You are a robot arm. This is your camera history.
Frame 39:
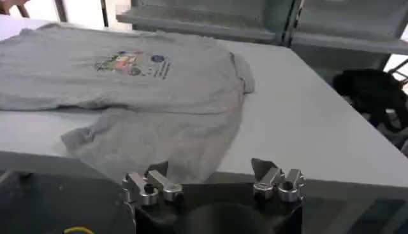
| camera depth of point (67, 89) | 0.35 metres |
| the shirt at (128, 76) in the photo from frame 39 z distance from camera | 0.41 metres |
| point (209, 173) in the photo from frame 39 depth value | 0.24 metres |
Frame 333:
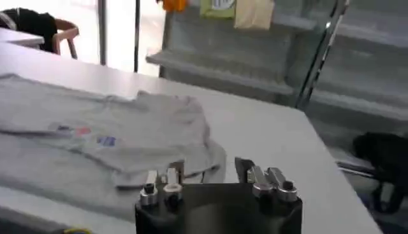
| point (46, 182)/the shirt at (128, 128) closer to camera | point (46, 182) |
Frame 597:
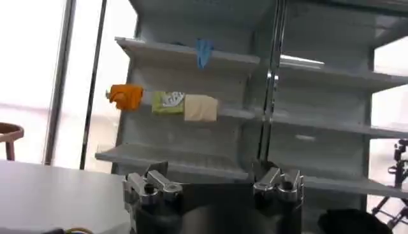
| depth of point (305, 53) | 1.27 metres |
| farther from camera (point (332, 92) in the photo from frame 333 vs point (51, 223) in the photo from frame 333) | point (332, 92) in the photo from frame 333 |
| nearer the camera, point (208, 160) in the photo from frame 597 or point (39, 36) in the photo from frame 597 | point (208, 160) in the photo from frame 597 |
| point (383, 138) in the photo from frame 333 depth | 1.34 metres |
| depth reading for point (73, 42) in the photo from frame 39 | 0.55 metres |
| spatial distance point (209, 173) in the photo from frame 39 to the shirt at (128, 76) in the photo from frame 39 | 0.28 metres |
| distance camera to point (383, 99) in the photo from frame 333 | 1.42 metres |
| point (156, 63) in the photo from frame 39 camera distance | 0.48 metres |
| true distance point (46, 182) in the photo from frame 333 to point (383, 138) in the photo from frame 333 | 1.72 metres |
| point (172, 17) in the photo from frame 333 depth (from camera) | 1.50 metres |
